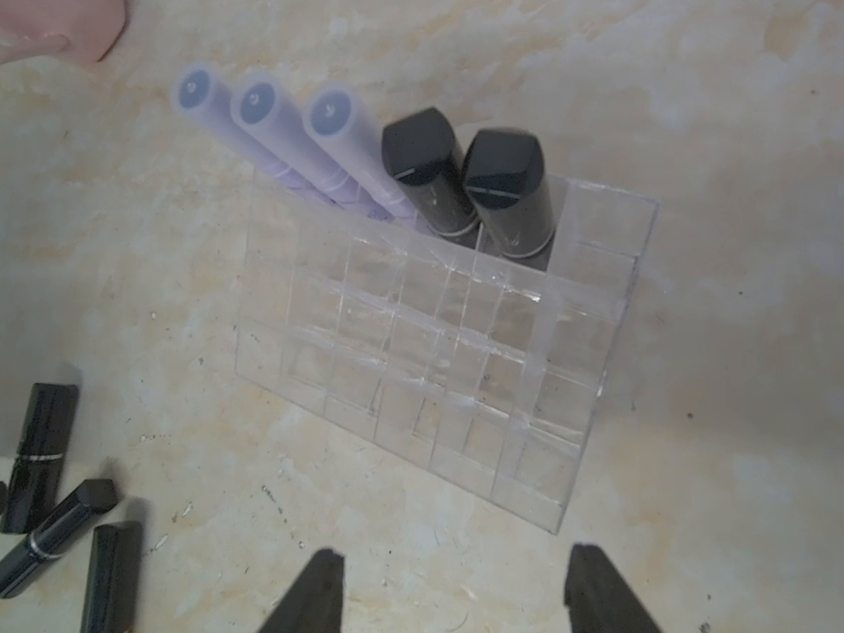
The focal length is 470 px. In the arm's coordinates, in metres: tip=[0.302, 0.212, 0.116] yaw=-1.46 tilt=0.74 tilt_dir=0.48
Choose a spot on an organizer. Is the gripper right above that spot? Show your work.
Organizer: at (426, 363)
Where the gripper would land: (538, 479)
Gap right in the picture ≈ -0.048 m
Gap up in the picture ≈ 0.044 m
Picture right, in the arm's axes = (cos(yaw), sin(yaw)) = (cos(-1.46), sin(-1.46)) = (0.111, -0.994)
Picture up, in the arm's axes = (-sin(yaw), cos(yaw)) = (0.994, 0.111)
Move = gap right * picture right + gap up * picture up = -0.048 * (0.111, -0.994) + 0.044 * (0.994, 0.111) = (0.038, 0.053) m
New position = tip + move = (0.302, 0.212) + (0.038, 0.053) = (0.340, 0.265) m
Length of the move = sqrt(0.038^2 + 0.053^2) = 0.065 m
Lined up (within 0.02 m)? 0.065 >= 0.02, so no
